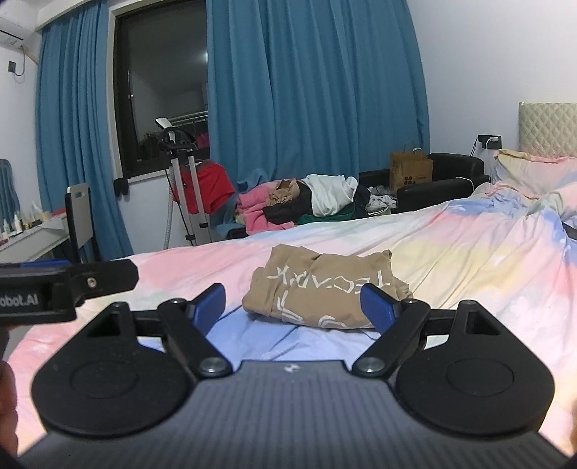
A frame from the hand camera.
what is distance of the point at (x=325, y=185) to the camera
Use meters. 1.38
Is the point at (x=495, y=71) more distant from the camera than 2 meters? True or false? false
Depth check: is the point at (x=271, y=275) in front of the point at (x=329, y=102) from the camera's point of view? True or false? true
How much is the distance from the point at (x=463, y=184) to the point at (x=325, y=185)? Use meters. 0.76
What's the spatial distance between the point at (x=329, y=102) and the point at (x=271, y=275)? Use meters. 1.51
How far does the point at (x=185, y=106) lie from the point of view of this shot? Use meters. 1.70
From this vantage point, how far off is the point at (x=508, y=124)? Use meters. 1.05
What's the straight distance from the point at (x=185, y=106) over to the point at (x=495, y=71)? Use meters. 2.05
